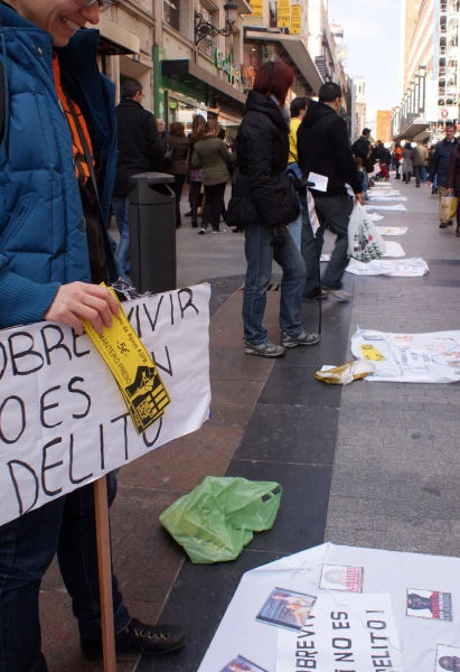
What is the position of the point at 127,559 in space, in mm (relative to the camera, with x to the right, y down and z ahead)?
(-370, 803, 2622)

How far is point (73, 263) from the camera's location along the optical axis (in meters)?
1.59

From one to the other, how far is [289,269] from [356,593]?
3020mm

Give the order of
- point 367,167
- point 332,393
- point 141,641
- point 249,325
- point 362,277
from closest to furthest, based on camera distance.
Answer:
point 141,641
point 332,393
point 249,325
point 362,277
point 367,167

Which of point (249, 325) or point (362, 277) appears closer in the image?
point (249, 325)

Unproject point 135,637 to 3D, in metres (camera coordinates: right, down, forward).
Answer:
(-0.27, 0.86, 2.10)

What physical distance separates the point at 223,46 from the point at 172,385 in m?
27.3

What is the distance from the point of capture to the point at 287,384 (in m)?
4.49

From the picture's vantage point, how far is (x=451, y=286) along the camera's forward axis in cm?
763

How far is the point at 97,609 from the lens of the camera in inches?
80.6

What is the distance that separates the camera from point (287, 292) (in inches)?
201

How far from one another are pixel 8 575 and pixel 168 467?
1.73 m

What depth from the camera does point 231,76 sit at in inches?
1098

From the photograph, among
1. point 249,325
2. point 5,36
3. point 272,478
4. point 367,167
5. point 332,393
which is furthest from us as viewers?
point 367,167

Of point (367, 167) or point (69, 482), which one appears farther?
point (367, 167)

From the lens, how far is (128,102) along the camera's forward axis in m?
7.15

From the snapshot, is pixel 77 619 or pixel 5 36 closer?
pixel 5 36

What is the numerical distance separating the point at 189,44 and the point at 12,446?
68.7 feet

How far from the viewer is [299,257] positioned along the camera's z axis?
5031mm

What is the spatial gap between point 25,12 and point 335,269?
577cm

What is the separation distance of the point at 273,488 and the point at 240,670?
40.5 inches

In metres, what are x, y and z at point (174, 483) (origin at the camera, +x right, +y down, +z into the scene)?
(-0.25, 0.65, 3.19)

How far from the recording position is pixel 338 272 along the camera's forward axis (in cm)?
717
